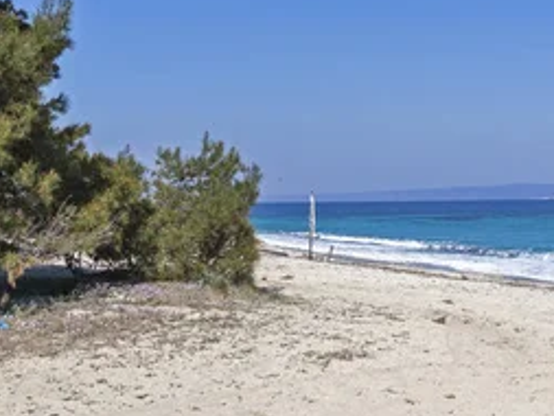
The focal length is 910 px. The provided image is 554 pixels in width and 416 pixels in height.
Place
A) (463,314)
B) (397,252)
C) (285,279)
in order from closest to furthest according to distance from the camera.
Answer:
(463,314) < (285,279) < (397,252)

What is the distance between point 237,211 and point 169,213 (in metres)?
1.19

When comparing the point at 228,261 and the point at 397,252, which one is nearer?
the point at 228,261

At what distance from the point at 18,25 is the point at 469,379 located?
7485 millimetres

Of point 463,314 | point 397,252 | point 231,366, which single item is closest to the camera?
point 231,366

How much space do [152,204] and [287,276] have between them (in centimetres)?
824

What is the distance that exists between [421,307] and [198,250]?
3917mm

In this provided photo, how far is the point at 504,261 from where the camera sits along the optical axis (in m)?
36.1

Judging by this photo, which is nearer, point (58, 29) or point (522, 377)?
point (522, 377)

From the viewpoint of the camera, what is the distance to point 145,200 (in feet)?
48.4

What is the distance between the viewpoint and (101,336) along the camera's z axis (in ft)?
33.1

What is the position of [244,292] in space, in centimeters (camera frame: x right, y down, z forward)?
(-54, 137, 1514)

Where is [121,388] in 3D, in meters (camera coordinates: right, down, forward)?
(-1.31, 1.51, 7.84)

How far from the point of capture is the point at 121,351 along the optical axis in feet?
30.7

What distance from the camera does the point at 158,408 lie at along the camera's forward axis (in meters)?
7.21

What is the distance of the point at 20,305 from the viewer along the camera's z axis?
40.5 feet

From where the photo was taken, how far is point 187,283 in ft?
48.5

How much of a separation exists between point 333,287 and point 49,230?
919 centimetres

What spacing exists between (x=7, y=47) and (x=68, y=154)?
291cm

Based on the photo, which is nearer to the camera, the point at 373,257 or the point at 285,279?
the point at 285,279

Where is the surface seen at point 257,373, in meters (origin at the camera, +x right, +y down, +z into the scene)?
(-0.18, 1.51, 8.55)

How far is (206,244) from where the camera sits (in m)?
15.4

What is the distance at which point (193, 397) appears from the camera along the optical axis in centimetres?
758
